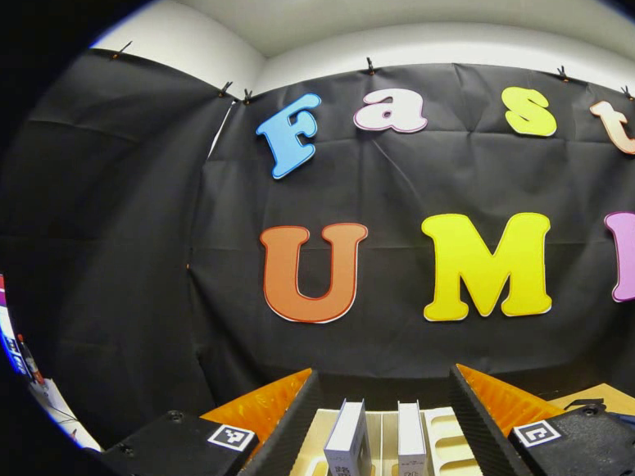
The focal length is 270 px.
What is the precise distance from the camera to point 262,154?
2.198 ft

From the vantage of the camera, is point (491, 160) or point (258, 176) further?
point (258, 176)

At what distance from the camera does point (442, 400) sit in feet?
1.538

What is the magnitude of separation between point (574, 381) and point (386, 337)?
584mm

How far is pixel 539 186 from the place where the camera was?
440 millimetres

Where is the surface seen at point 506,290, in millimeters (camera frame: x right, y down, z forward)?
(404, 126, 441)

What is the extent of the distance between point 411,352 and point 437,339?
0.223ft

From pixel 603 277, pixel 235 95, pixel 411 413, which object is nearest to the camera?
pixel 411 413

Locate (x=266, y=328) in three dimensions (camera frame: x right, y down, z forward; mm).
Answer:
(-138, 248, 609)

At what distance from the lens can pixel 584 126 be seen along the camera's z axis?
1.255ft

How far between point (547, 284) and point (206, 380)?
0.980 meters

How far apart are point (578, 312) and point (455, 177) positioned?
19.88 inches

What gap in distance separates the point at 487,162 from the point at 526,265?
29.6cm

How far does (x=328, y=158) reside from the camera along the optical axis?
0.616 meters

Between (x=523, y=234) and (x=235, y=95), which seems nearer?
(x=523, y=234)

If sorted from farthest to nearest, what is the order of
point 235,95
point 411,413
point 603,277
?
point 235,95, point 603,277, point 411,413

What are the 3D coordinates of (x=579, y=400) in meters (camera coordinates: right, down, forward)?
(0.658, 0.497, 0.273)

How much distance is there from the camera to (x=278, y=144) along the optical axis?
2.160 feet

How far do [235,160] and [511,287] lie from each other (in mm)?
786

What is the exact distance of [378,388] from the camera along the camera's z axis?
20.62 inches

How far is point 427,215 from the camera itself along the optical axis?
527mm

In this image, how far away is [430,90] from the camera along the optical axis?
0.576 metres

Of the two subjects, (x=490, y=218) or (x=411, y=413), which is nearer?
(x=411, y=413)
